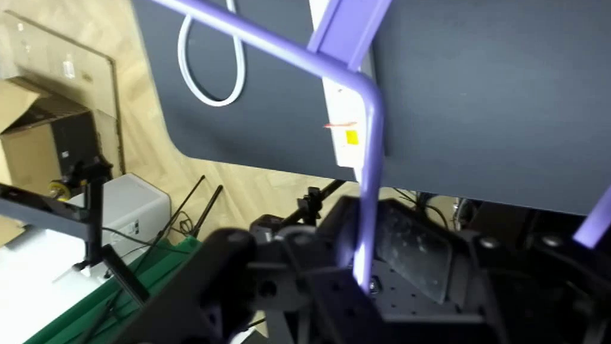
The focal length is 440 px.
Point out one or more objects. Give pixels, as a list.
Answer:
- purple hanger [346, 76]

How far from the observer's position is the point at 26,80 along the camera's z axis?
2842mm

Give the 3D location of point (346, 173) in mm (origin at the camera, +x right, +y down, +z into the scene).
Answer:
(58, 2, 627)

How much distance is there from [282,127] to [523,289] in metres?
0.58

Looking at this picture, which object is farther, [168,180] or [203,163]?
[168,180]

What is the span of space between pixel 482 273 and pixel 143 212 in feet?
7.92

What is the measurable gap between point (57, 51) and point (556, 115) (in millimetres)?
2729

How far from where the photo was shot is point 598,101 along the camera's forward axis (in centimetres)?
42.4

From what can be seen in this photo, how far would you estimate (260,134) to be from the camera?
69.8 cm

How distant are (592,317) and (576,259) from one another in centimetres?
1.9

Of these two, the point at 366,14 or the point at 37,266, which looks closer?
the point at 366,14

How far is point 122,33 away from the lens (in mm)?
2092

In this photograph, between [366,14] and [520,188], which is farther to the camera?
[520,188]

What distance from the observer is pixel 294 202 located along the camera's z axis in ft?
6.13

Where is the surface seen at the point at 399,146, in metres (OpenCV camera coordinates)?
(0.119, -0.032, 0.562)

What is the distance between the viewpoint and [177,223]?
96.93 inches

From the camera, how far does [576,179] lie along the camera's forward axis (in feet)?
1.51

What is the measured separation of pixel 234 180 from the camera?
6.728ft
